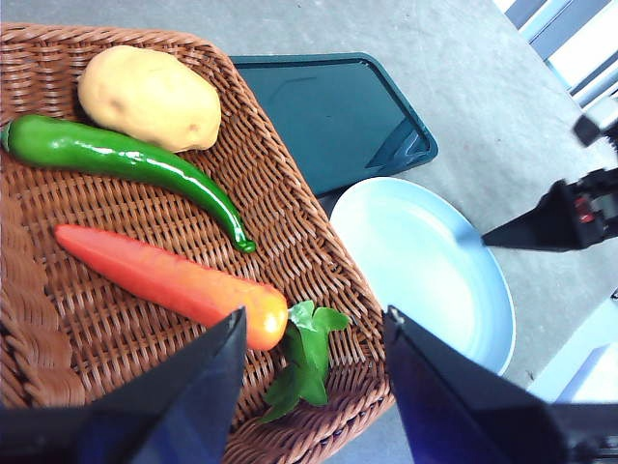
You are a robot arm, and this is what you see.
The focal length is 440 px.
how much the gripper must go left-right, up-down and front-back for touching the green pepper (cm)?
Left by 12 centimeters / up by 2 centimeters / forward by 16 centimeters.
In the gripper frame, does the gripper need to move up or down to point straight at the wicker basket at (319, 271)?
Down.
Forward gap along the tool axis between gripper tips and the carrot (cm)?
~10 centimeters.
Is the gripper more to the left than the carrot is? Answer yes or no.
No.
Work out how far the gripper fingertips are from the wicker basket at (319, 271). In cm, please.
~16 centimeters.
